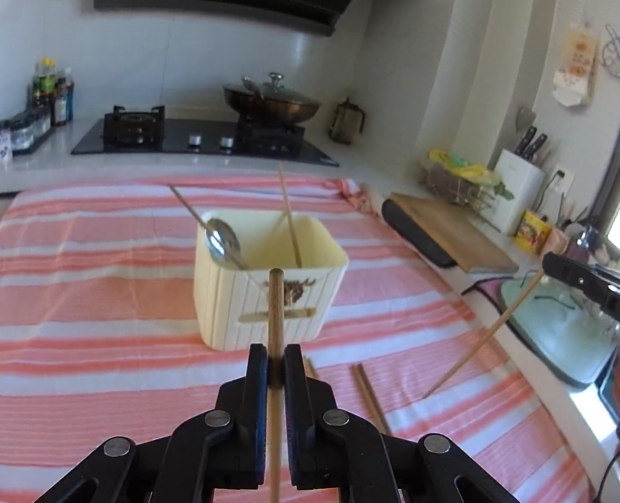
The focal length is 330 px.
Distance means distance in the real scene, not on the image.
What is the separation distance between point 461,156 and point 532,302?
0.67 meters

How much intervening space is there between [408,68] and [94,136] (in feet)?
3.42

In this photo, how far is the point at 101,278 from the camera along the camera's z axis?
394 millimetres

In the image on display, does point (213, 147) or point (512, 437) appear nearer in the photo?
point (512, 437)

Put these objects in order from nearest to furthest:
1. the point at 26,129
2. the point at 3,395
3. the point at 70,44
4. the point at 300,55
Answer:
the point at 3,395, the point at 26,129, the point at 70,44, the point at 300,55

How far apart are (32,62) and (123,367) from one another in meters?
1.07

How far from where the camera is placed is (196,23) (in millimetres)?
927

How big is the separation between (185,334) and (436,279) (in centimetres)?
49.4

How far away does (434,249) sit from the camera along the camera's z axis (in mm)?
658

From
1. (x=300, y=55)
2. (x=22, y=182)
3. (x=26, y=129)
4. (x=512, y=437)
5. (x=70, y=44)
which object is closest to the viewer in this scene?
(x=512, y=437)

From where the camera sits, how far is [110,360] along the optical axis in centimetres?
30.0

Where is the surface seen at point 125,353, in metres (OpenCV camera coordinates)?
(-0.209, 0.115, 0.316)

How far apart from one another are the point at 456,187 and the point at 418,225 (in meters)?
0.34

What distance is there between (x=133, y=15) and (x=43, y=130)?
1.752 ft

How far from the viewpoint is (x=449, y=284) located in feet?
2.04

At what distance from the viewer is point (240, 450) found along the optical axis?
6.7cm

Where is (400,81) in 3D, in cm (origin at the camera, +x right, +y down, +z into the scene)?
(34.0, -60.9, 102.9)

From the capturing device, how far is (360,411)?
1.134 feet

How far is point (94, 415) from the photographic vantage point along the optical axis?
240 millimetres

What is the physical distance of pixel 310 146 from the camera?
1.07m

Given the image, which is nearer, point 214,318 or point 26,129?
point 214,318

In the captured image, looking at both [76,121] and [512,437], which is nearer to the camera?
[512,437]

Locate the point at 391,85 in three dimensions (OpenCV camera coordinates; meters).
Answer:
(0.317, -0.615, 1.075)
